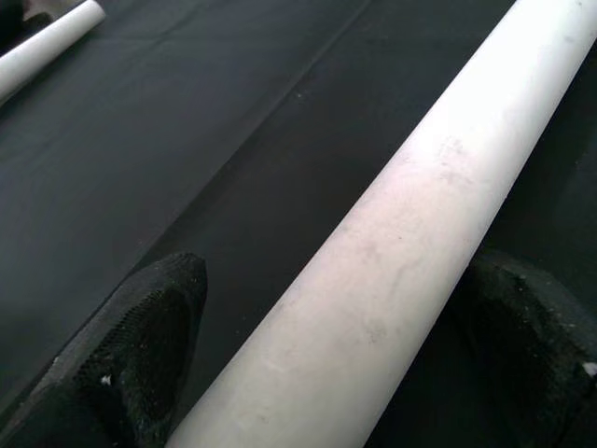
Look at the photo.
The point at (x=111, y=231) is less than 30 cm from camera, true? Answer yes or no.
Yes.
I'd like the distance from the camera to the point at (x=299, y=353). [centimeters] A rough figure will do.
7
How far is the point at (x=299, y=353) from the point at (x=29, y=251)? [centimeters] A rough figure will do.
17
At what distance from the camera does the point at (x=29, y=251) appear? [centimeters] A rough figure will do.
19
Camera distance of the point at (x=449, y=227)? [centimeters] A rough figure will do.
8
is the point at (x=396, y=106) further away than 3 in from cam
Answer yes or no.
Yes.
